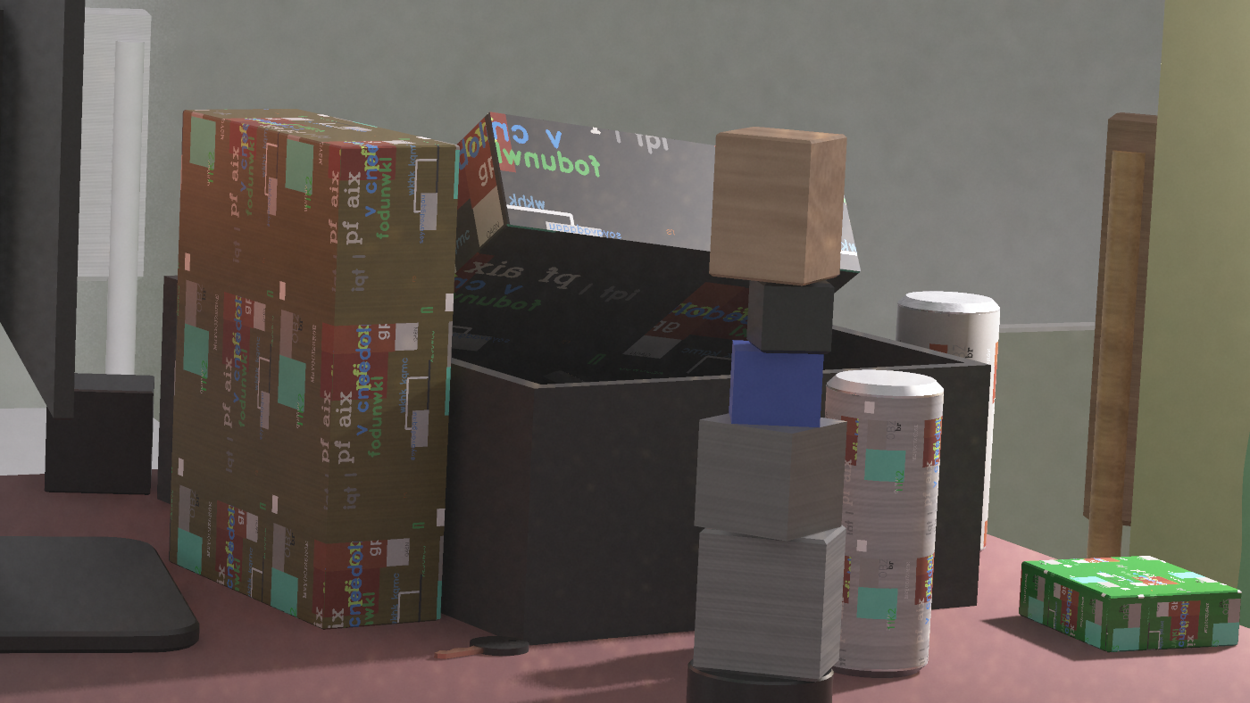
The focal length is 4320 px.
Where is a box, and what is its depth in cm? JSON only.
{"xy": [313, 363], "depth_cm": 199.7}
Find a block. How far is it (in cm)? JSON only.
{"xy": [775, 387], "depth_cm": 163.3}
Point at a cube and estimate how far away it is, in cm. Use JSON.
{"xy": [770, 477], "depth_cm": 162.7}
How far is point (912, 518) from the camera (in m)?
1.943
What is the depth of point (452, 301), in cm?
200.9
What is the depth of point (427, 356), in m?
2.007
